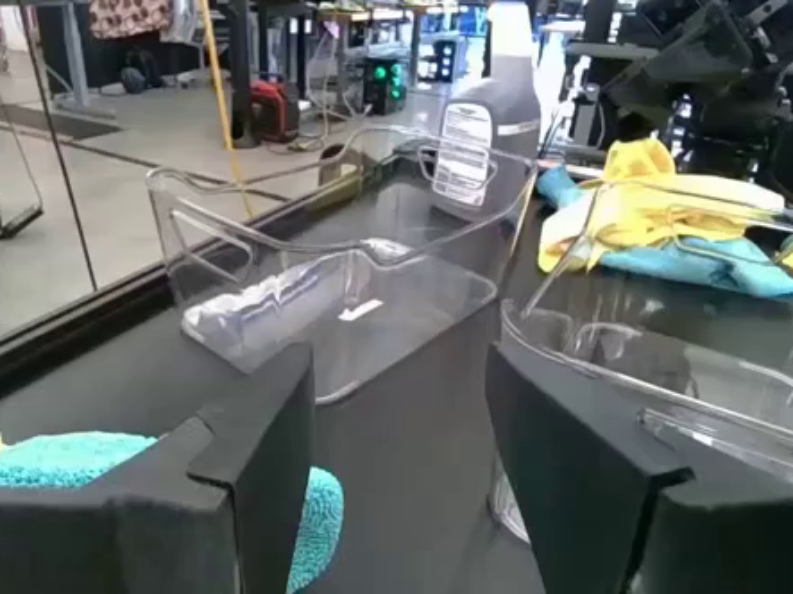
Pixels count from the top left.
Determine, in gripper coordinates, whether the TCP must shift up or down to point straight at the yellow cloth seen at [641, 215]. down
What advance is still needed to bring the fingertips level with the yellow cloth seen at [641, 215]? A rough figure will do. 0.38 metres
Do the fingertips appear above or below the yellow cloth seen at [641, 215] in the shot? below
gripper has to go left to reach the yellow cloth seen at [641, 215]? no
